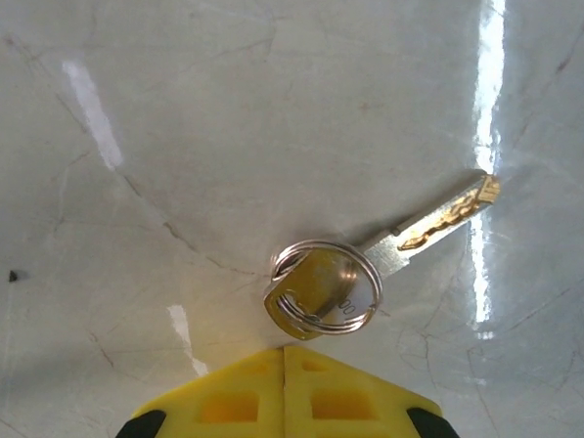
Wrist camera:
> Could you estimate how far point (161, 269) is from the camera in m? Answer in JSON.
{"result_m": 0.077}
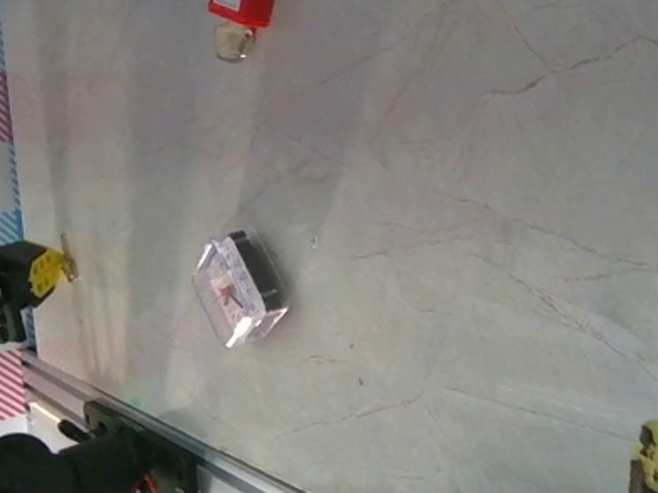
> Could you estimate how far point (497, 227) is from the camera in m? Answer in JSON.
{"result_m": 0.298}
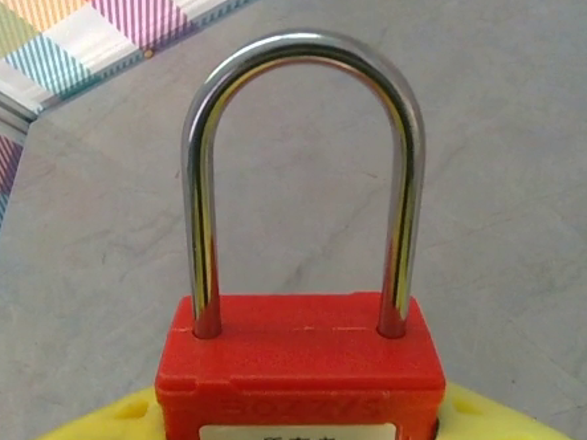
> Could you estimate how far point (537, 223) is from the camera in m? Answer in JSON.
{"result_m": 0.308}
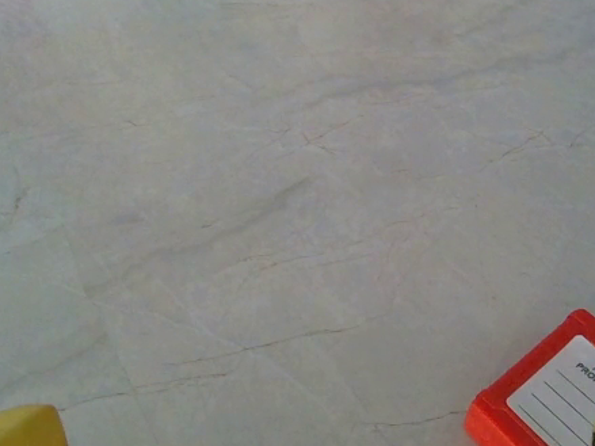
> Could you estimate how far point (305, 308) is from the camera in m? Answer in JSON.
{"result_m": 0.181}
